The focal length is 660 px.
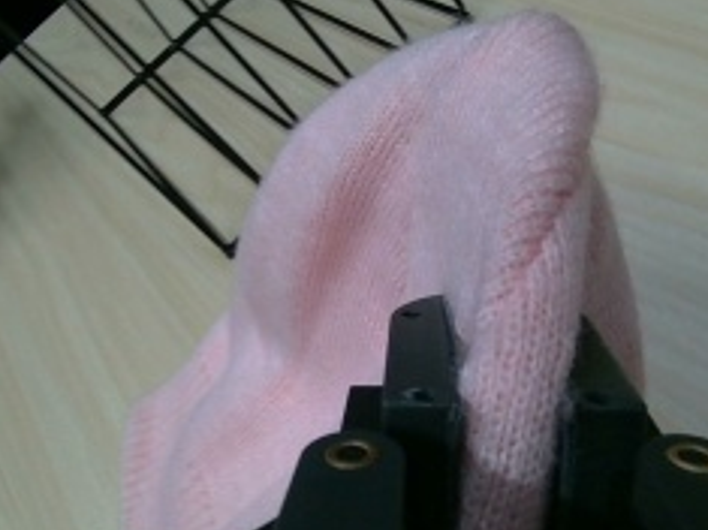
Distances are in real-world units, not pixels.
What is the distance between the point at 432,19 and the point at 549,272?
273mm

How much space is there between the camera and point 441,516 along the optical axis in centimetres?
7.5

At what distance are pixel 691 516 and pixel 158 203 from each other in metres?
0.330

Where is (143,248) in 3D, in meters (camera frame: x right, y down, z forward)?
(-0.104, -0.008, 0.339)

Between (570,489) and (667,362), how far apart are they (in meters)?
0.128

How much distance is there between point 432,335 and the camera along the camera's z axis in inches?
3.59

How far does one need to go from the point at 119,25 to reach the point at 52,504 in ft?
1.163

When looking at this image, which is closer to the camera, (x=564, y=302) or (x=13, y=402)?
(x=564, y=302)

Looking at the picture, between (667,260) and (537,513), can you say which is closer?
(537,513)

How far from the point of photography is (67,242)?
0.377 m

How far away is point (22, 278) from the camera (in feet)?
1.245

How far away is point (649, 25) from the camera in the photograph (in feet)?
0.839

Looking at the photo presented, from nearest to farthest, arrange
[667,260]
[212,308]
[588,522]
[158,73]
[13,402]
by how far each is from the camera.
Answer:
1. [588,522]
2. [667,260]
3. [212,308]
4. [13,402]
5. [158,73]

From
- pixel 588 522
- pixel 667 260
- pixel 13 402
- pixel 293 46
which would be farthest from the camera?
pixel 293 46

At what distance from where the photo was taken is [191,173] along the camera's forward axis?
1.157ft

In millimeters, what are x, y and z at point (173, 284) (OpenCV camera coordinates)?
(-82, 9, 312)

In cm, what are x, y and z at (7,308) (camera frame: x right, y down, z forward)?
(-18.5, 2.4, 37.1)

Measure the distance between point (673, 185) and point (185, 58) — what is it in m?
0.315

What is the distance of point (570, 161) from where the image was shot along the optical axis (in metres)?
0.084

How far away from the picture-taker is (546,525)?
77mm

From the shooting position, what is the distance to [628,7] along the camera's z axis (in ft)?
0.874

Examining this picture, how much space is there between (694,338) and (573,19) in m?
0.159
